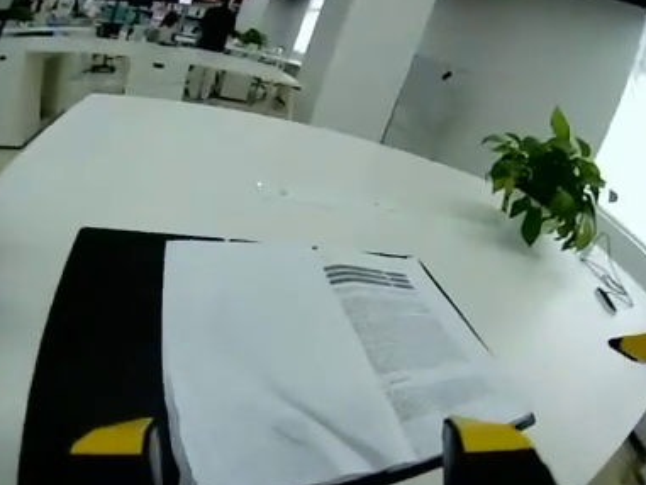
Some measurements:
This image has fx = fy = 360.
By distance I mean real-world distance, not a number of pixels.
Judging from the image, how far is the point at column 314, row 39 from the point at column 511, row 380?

3.217 m

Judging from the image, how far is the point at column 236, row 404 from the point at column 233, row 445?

0.036 m

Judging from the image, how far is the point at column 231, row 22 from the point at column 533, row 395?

4.743 m

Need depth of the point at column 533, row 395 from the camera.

0.367 m

